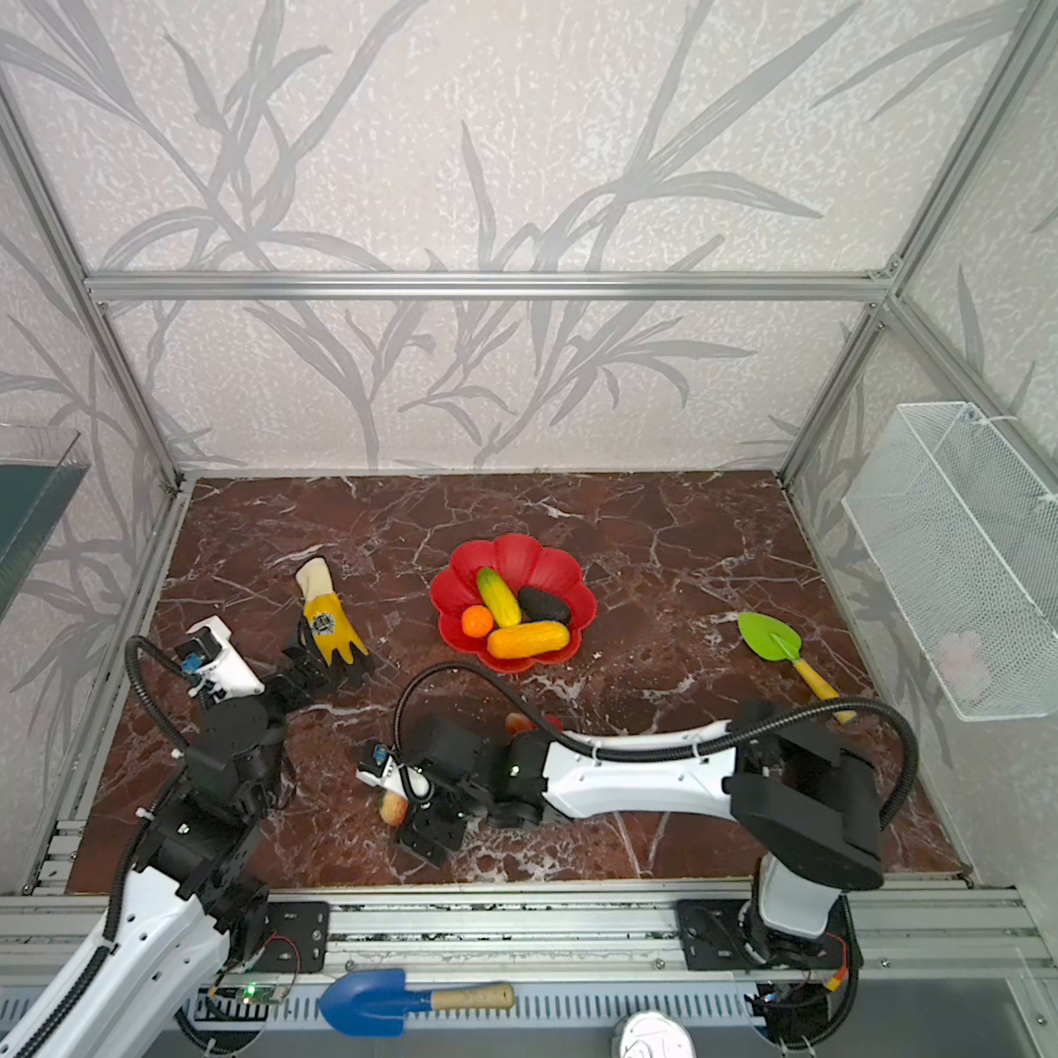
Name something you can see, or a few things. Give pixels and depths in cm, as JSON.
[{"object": "white wire mesh basket", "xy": [1036, 623], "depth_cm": 61.5}]
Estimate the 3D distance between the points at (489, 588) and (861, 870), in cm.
62.9
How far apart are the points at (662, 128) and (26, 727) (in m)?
1.145
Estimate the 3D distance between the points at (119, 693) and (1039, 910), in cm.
122.5
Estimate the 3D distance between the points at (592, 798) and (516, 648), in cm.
39.4
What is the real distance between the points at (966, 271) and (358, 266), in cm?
82.8
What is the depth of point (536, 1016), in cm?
71.0
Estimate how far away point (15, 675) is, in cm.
85.3
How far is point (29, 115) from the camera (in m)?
0.797
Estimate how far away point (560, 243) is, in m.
0.942
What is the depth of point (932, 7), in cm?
73.4
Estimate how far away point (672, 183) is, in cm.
88.0
